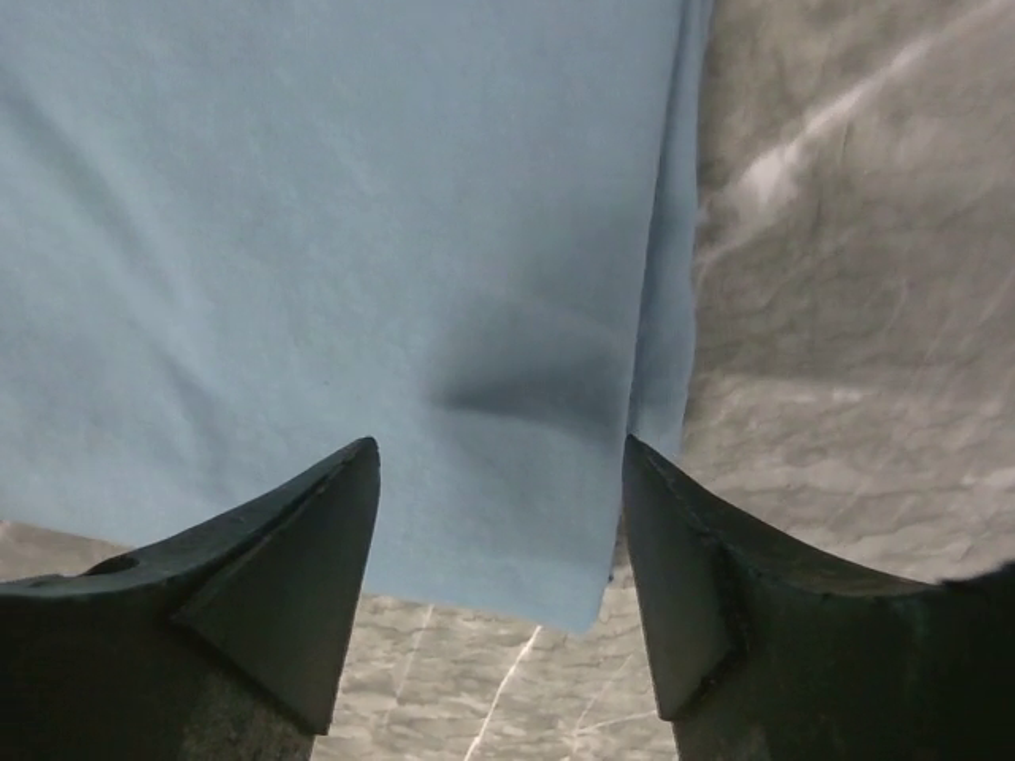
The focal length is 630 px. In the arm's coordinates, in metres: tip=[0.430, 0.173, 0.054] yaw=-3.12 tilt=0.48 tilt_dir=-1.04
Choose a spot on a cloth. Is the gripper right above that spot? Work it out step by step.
Cloth: pixel (302, 225)
Going straight down, the gripper lands at: (524, 405)
Error right in the image ≈ -0.060 m
Error up in the image ≈ 0.046 m
Image right, in the arm's axes = (cos(yaw), sin(yaw)) = (cos(-3.12), sin(-3.12)) = (-1.000, -0.022)
Image up, in the arm's axes = (-sin(yaw), cos(yaw)) = (0.022, -1.000)
Move = error right × image right + error up × image up = -0.060 × (-1.000, -0.022) + 0.046 × (0.022, -1.000) = (0.061, -0.045) m
Target = tip + move = (0.430, 0.173) + (0.061, -0.045) = (0.491, 0.128) m
Length of the move = √(0.061² + (-0.045)²) = 0.076 m
Lined up (within 0.02 m)? 0.076 ≥ 0.02, so no
